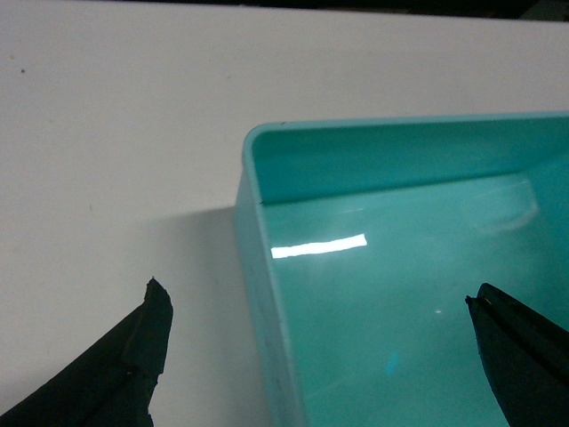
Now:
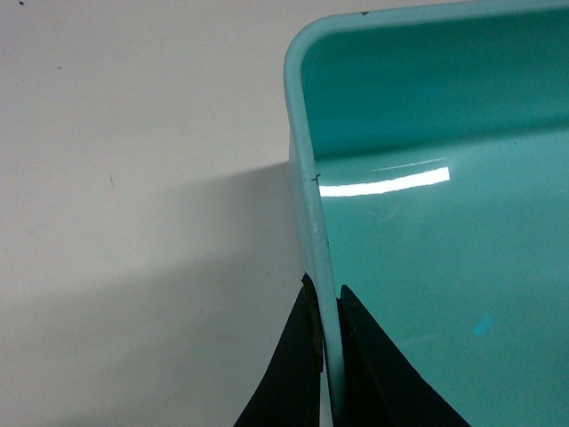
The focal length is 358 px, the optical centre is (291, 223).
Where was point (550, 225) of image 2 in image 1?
[410, 255]
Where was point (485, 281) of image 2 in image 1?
[370, 292]
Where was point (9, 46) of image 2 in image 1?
[10, 102]
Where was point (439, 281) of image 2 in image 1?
[340, 292]
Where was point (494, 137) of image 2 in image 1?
[373, 195]
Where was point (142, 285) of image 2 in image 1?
[113, 295]
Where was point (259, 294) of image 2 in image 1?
[209, 302]
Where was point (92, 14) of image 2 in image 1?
[84, 85]
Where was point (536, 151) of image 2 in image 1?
[399, 206]
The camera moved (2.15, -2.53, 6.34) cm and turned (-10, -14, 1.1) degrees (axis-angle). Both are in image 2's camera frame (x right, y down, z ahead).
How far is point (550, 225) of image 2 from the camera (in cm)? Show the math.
In image 1: (410, 255)
Lens distortion: small
With the camera's turn undone = (410, 255) rotated by (10, 14, -1.1) degrees = (518, 189)
Shift in y = 189 − 225 = -36 px
Pixels from centre = 189 − 223 = -34 px
Depth = (focal length × move down − pixels from centre × move ahead) / shift = (358 × (-2.53) − (-34) × 6.34) / (-36) = (-905.74 − (-215.56)) / (-36) = -690.18 / (-36) = 19.2 cm
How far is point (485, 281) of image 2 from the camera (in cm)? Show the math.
In image 1: (370, 292)
Lens distortion: small
With the camera's turn undone = (370, 292) rotated by (10, 14, -1.1) degrees = (468, 229)
Shift in y = 229 − 281 = -52 px
Pixels from centre = 229 − 223 = 6 px
Depth = (focal length × move down − pixels from centre × move ahead) / shift = (358 × (-2.53) − 6 × 6.34) / (-52) = (-905.74 − 38.04) / (-52) = -943.78 / (-52) = 18.1 cm
